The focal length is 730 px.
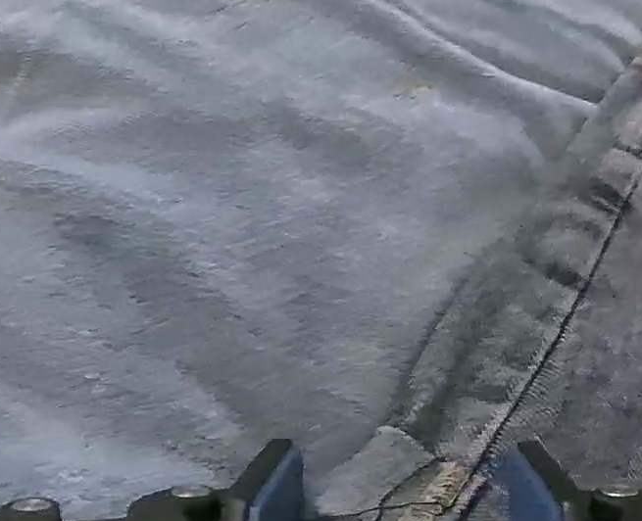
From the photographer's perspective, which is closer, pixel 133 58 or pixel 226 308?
pixel 226 308

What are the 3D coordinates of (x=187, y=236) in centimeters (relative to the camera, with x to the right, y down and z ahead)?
(-3.3, -0.6, 17.8)

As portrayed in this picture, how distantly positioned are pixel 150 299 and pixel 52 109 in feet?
0.231

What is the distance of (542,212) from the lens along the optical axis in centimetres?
23.3

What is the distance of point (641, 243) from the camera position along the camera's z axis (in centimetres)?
23.3

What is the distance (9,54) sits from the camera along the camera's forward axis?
0.202m

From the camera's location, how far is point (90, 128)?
0.626 ft

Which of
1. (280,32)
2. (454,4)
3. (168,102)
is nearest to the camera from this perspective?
(168,102)

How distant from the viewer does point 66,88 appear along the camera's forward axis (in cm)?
19.9

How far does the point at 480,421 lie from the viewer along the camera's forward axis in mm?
174

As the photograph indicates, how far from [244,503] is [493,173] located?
0.162 m

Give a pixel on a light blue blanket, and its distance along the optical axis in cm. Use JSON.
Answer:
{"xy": [260, 50], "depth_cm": 22.8}

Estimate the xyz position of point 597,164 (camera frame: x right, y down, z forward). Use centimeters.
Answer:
(10.1, -3.7, 25.5)

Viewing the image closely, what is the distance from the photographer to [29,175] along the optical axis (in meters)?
0.176

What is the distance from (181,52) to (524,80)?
0.136 metres

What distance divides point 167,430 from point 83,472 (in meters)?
0.020

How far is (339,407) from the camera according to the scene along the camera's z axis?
16.2 centimetres
